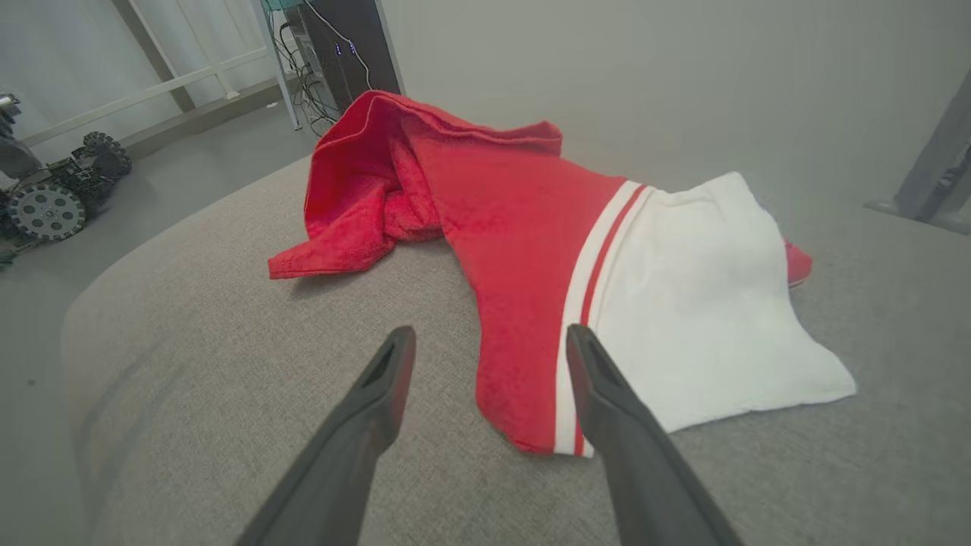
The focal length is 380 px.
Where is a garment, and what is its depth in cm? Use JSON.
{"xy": [557, 237], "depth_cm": 20.5}
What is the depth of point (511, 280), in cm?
18.9
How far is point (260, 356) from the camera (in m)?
0.22
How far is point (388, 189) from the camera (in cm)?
28.3
